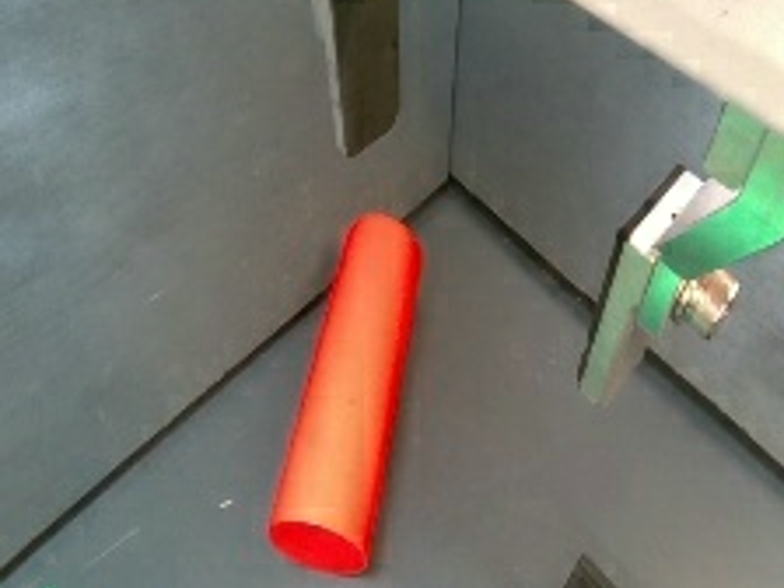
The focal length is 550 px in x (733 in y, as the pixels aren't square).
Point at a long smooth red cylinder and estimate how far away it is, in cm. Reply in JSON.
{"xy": [327, 498], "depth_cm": 25.2}
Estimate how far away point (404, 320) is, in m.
0.32
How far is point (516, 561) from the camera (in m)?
0.29
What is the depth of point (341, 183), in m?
0.36
